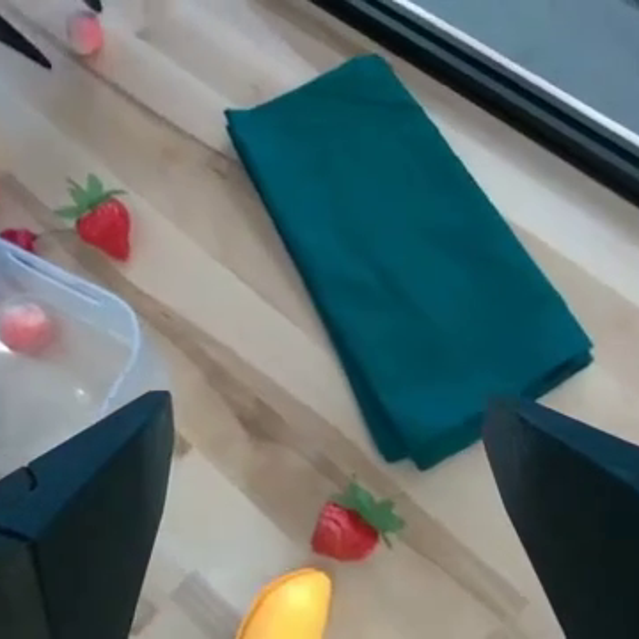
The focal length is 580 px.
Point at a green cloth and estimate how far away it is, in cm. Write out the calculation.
Location: (457, 334)
Endpoints: (312, 297), (495, 211)
Size in pixels = √((495 − 312)² + (297 − 211)²) = 202 px
Actual size ≈ 11.8 cm
Distance = focal length × actual size ÷ size in pixels = 580 × 11.8 ÷ 202 = 33.9 cm
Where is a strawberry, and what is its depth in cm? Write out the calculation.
Location: (357, 520)
Endpoints: (341, 559), (372, 497)
Size in pixels = √((372 − 341)² + (559 − 497)²) = 69 px
Actual size ≈ 3.4 cm
Distance = focal length × actual size ÷ size in pixels = 580 × 3.4 ÷ 69 = 28.6 cm
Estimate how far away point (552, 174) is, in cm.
35.1
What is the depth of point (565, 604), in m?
0.084
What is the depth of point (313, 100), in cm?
36.9
